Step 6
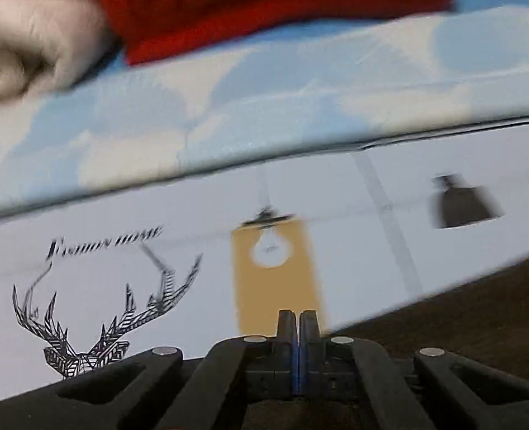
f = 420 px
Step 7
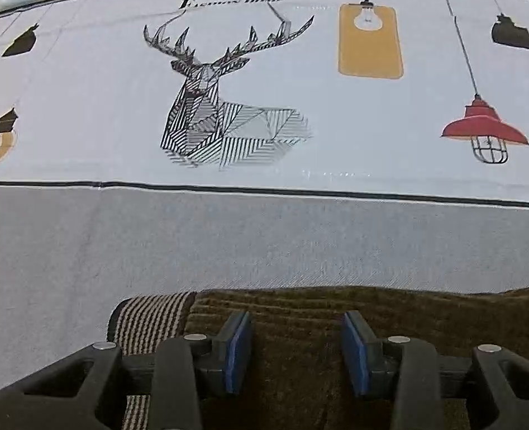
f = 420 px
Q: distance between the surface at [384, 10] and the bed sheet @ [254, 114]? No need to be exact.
20 centimeters
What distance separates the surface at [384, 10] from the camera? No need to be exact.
40 centimeters
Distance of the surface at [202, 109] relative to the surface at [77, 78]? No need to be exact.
17 centimeters
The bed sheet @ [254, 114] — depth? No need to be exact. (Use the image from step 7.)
34 centimeters
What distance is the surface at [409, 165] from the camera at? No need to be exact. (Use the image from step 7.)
30 centimeters
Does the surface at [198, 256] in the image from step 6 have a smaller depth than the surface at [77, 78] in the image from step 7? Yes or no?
yes
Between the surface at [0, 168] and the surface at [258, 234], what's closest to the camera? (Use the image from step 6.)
the surface at [258, 234]
